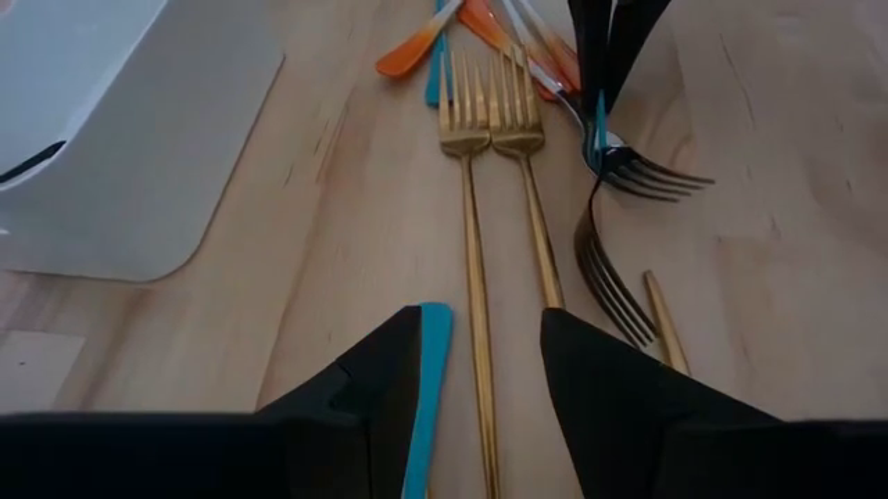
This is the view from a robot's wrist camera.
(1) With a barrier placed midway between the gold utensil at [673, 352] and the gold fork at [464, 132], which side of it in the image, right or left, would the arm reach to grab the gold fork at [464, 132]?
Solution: left
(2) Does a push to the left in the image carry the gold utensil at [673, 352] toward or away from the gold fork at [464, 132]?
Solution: toward
